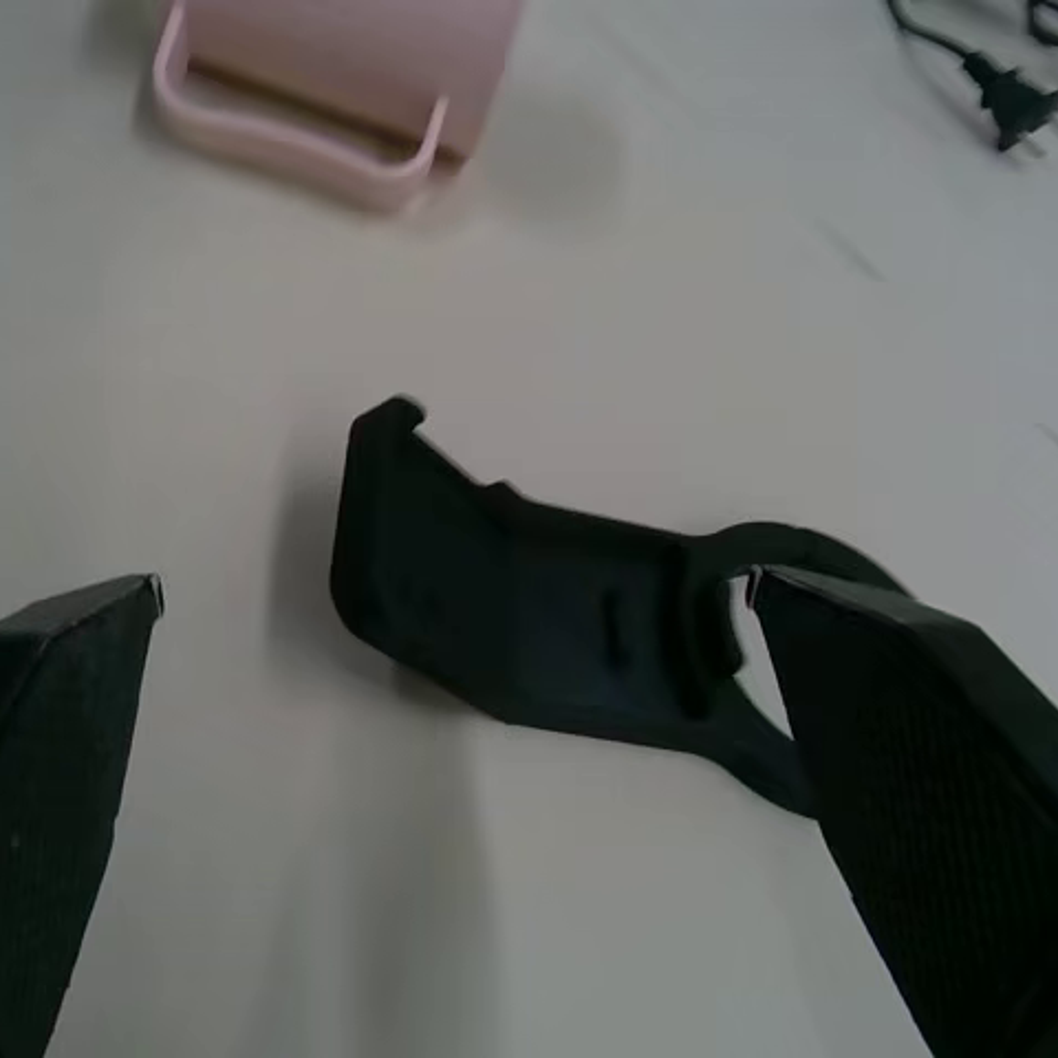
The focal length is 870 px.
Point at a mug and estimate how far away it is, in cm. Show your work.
Location: (402, 67)
Edge pixels: (157, 104), (490, 104)
Size in pixels = 490 − 157 = 333 px
Real size ≈ 8.9 cm
Distance from the camera = focal length × real size / size in pixels = 870 × 8.9 / 333 = 23.3 cm
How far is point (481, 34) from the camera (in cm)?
22.6
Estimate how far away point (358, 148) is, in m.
0.246
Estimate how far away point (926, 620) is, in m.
0.074
